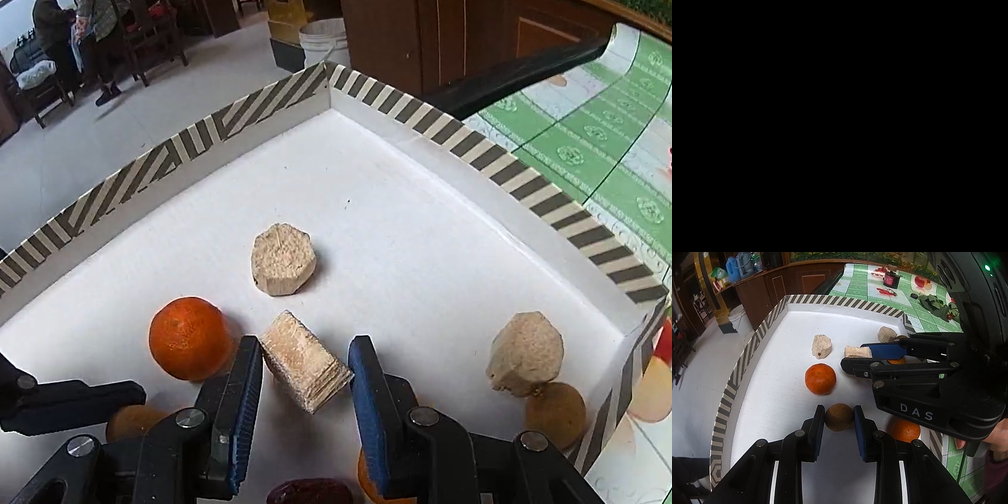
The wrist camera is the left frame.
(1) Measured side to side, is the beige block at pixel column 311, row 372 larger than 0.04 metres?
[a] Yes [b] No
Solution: b
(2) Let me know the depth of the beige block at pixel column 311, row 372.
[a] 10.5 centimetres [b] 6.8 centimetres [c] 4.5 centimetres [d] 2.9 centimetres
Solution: a
